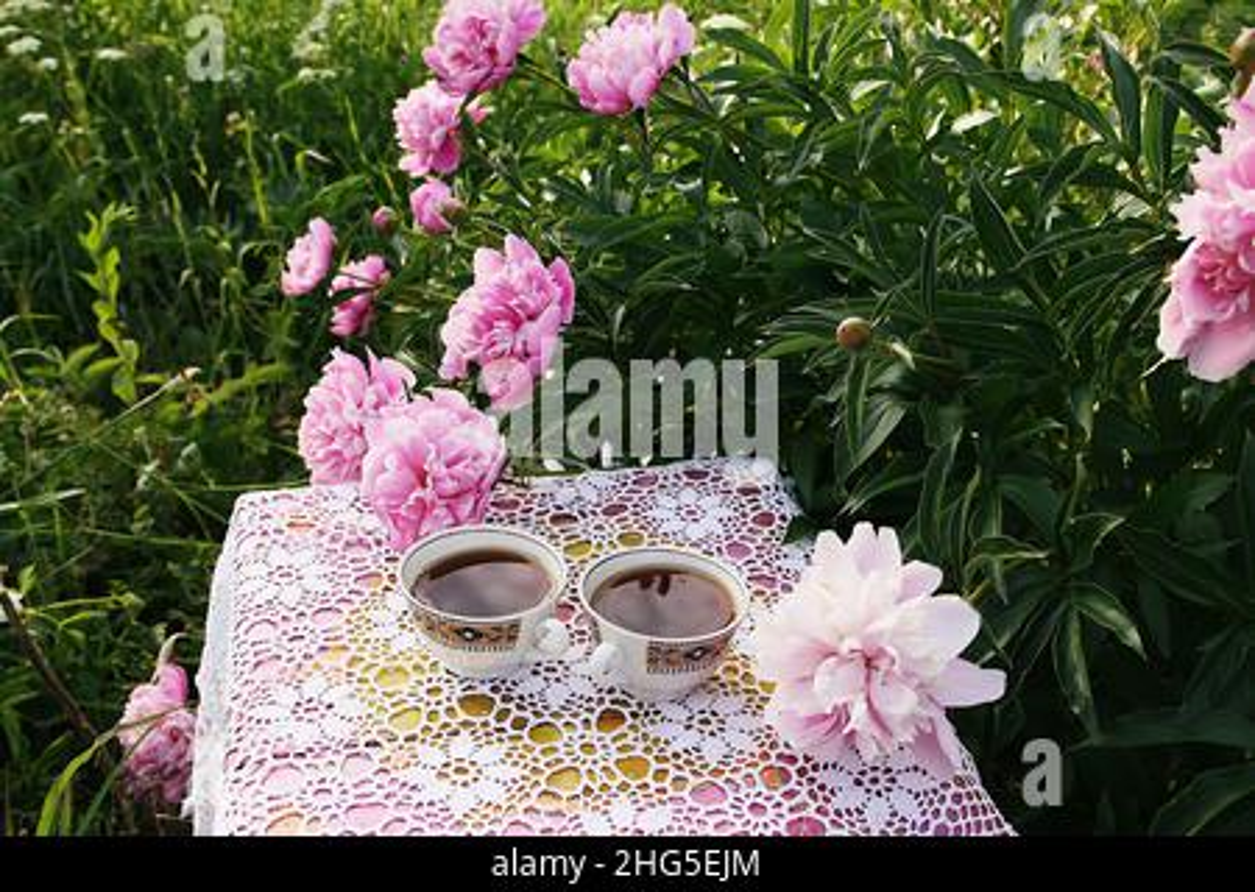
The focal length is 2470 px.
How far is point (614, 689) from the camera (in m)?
1.397
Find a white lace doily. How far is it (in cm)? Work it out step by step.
Location: (531, 728)
Edge pixels: (202, 662), (971, 767)
Size in the image = √((971 − 202)² + (767 − 662)²) = 776 px
Actual size ≈ 43.2 cm
Distance from the camera = focal length × actual size ÷ size in the image = 2470 × 43.2 ÷ 776 = 137.5 cm
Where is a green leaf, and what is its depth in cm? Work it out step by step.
Location: (1125, 90)
Edge pixels: (1108, 34), (1139, 151)
Size in the image = √((1139 − 1108)² + (151 − 34)²) = 121 px
Actual size ≈ 7.6 cm
Distance from the camera = focal length × actual size ÷ size in the image = 2470 × 7.6 ÷ 121 = 155.1 cm
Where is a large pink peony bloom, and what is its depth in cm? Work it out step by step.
Location: (871, 656)
Edge pixels: (810, 567), (949, 773)
Size in the image = √((949 − 810)² + (773 − 567)²) = 249 px
Actual size ≈ 13.1 cm
Distance from the camera = focal length × actual size ÷ size in the image = 2470 × 13.1 ÷ 249 = 129.9 cm
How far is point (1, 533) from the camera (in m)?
2.001
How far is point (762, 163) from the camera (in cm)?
178.8
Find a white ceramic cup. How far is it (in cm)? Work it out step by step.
Location: (486, 631)
Edge pixels: (411, 547), (559, 656)
Size in the image = √((559 − 411)² + (656 − 547)²) = 184 px
Actual size ≈ 10.3 cm
Distance from the camera = focal length × actual size ÷ size in the image = 2470 × 10.3 ÷ 184 = 138.3 cm
